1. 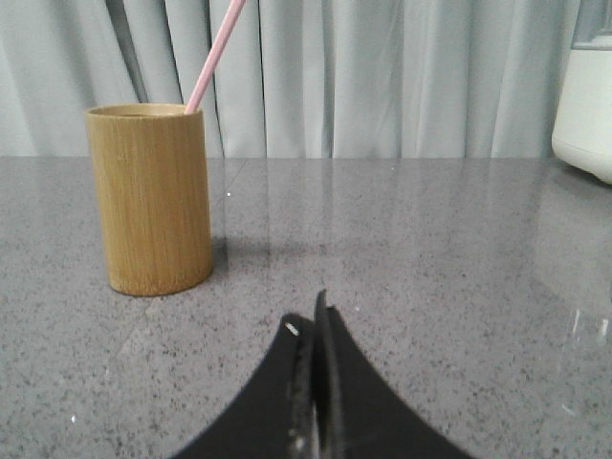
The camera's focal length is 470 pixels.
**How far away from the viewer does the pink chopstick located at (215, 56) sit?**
32.8 cm

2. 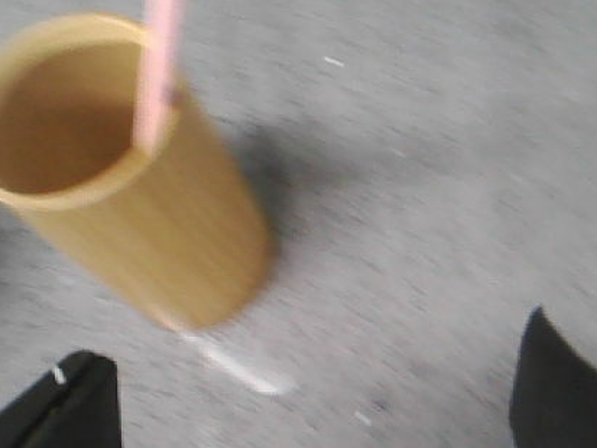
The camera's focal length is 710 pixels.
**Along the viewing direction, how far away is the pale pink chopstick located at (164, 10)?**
20.5 cm

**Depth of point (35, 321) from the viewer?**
36.9 cm

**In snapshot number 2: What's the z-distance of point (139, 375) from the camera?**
34.2 cm

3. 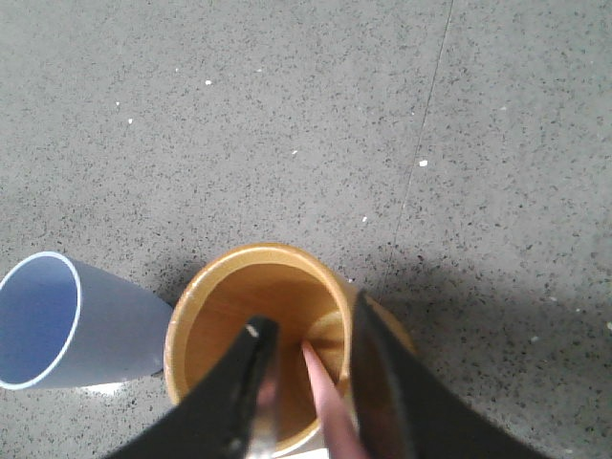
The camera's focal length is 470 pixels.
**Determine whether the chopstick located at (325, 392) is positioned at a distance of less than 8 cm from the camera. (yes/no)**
no

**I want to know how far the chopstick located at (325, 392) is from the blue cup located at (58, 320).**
24.2 cm

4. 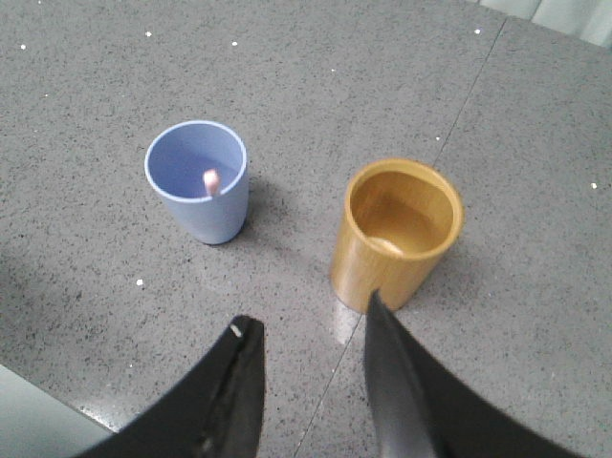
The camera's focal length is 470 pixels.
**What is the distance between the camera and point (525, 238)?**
46.5 cm

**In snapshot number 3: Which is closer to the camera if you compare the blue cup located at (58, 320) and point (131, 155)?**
the blue cup located at (58, 320)

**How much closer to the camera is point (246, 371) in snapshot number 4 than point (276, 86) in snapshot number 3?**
30.8 cm

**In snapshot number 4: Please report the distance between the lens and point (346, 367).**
40.1 cm

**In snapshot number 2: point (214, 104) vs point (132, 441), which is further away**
point (214, 104)

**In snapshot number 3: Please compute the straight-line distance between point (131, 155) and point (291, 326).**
25.8 cm

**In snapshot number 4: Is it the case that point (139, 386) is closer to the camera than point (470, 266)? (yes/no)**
yes

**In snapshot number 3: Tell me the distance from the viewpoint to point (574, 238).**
26.9 cm

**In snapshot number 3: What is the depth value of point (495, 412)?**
25.5 cm

